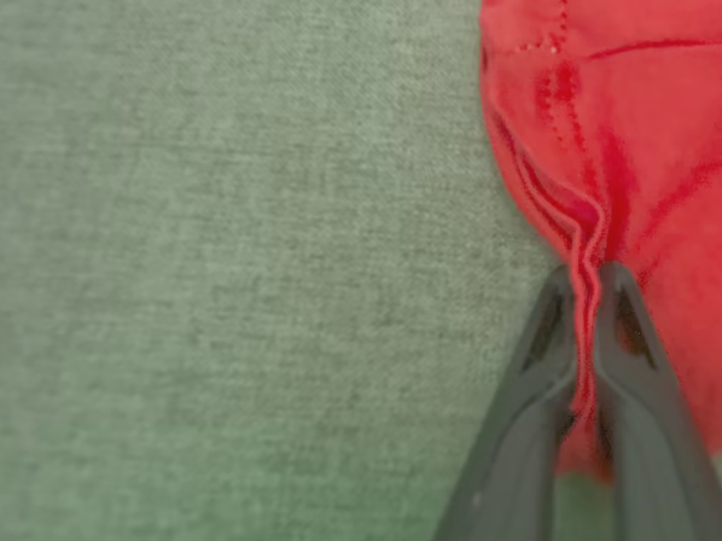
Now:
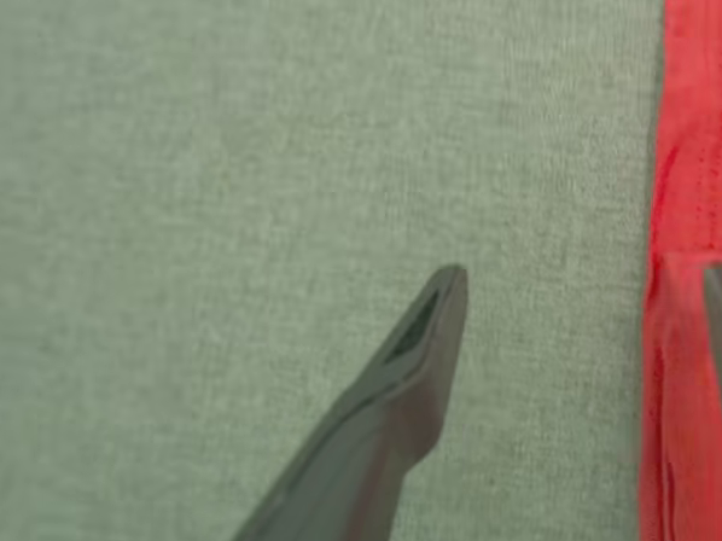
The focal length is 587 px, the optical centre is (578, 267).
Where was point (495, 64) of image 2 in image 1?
[178, 291]
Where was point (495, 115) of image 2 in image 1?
[170, 396]
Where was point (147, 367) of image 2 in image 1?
out of view
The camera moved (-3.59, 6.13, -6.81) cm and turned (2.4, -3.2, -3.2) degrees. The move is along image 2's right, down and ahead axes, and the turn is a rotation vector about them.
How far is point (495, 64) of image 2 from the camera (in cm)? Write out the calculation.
Same point in image 1: (178, 291)
Lens distortion: too large to triangulate
Depth ≈ 16.4 cm
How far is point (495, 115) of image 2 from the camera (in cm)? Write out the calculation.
Same point in image 1: (170, 396)
Lens distortion: too large to triangulate
Depth ≈ 15.8 cm
